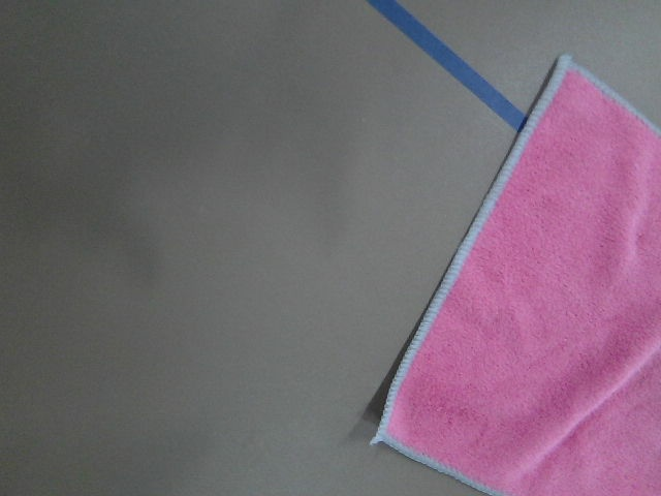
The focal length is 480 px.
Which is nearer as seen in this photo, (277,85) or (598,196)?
(277,85)

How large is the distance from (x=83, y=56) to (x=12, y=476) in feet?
0.66

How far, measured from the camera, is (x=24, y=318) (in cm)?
22.2

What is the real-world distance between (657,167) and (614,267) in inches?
2.68

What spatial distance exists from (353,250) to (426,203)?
48 mm

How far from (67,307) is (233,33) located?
0.15m

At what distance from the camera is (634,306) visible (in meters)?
0.30

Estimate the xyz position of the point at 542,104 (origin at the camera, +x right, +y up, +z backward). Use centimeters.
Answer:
(12.1, 8.3, -27.4)

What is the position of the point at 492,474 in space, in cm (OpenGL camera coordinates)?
(9.9, -13.7, -29.3)

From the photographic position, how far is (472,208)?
0.27 meters

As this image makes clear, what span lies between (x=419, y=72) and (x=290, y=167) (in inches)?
3.39

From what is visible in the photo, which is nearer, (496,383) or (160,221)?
(160,221)

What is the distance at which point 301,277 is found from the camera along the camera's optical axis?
0.25 m

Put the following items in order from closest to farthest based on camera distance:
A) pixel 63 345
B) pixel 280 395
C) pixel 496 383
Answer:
pixel 63 345, pixel 280 395, pixel 496 383

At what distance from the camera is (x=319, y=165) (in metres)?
0.25

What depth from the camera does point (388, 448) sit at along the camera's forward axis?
0.903ft

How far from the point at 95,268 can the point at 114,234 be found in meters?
0.02

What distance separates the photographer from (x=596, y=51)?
0.28 meters

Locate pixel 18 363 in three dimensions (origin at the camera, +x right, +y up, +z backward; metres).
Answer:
(-0.147, -0.053, -0.224)

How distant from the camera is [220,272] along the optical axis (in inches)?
9.51

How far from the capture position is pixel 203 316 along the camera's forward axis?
242 millimetres

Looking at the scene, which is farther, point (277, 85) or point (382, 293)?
point (382, 293)

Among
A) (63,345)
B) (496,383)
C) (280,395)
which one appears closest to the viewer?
(63,345)
